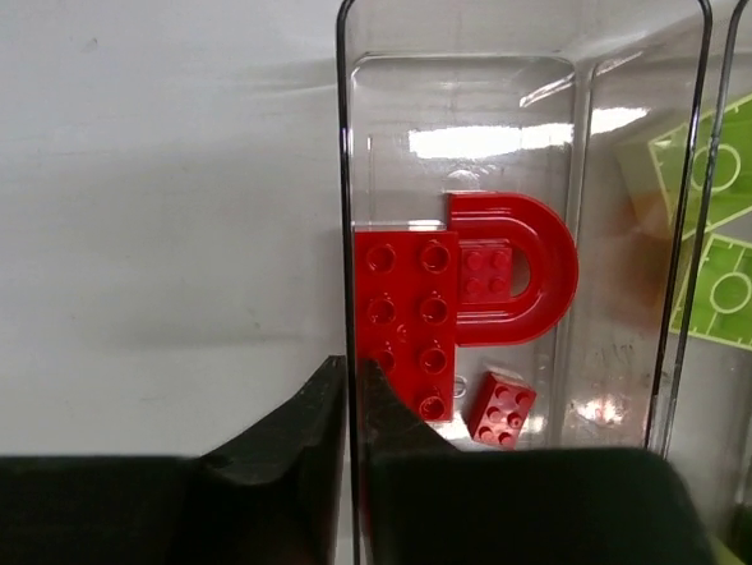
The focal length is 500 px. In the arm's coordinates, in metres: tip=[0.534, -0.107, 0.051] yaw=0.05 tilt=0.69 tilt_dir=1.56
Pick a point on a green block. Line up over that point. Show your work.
Green block: pixel (732, 309)
Going straight down, the gripper lands at: (348, 342)
Gap right in the picture ≈ 0.122 m
Gap up in the picture ≈ 0.014 m
Picture right, in the arm's axes = (cos(yaw), sin(yaw)) = (cos(0.05), sin(0.05)) = (0.999, 0.050)
Picture up, in the arm's axes = (-sin(yaw), cos(yaw)) = (-0.050, 0.999)
Move = gap right × picture right + gap up × picture up = 0.122 × (0.999, 0.050) + 0.014 × (-0.050, 0.999) = (0.121, 0.020) m
New position = tip + move = (0.534, -0.107) + (0.121, 0.020) = (0.655, -0.087) m
Length of the move = √(0.121² + 0.020²) = 0.123 m
Lined up before moving (within 0.02 m)? 0.123 ≥ 0.02, so no
